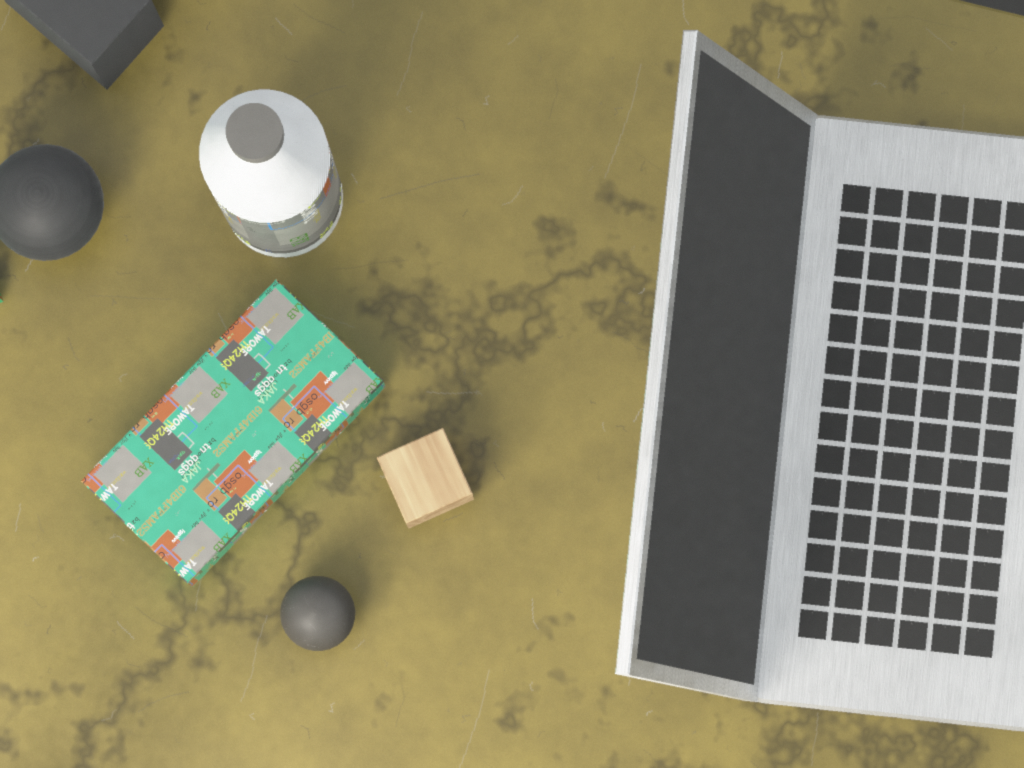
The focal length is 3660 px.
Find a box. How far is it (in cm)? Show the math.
Position in the image: (234, 433)
Endpoints: (136, 534), (331, 331)
Size in pixels = √((331 - 136)² + (534 - 331)²) = 281 px
Actual size ≈ 16.0 cm
Distance = focal length · actual size / size in pixels = 3660 · 16.0 / 281 = 208.4 cm
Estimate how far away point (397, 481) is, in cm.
207.2
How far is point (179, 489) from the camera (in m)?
2.077
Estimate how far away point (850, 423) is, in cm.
210.3
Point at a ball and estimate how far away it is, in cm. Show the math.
Position in the image: (317, 613)
Endpoints: (280, 613), (354, 613)
Size in pixels = 354 - 280 = 74 px
Actual size ≈ 4.2 cm
Distance = focal length · actual size / size in pixels = 3660 · 4.2 / 74 = 207.7 cm
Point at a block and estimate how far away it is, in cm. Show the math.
Position in the image: (425, 478)
Endpoints: (410, 443), (441, 513)
Size in pixels = √((441 - 410)² + (513 - 443)²) = 77 px
Actual size ≈ 4.4 cm
Distance = focal length · actual size / size in pixels = 3660 · 4.4 / 77 = 209.1 cm
